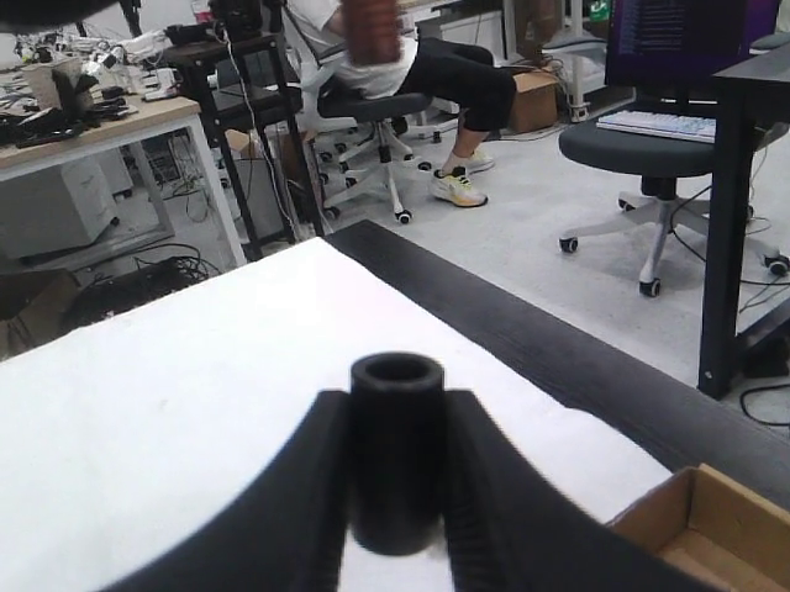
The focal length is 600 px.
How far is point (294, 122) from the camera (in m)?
2.11
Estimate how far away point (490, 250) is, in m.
2.19
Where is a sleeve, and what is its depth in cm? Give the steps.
Pixel: (395, 475)
Endpoints: (398, 352), (398, 555)
Span in pixels = 555 - 352 = 203 px
True span ~ 3.7 cm
Depth = focal length * true span / span in pixels = 600 * 3.7 / 203 = 10.9 cm
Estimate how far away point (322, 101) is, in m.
2.49
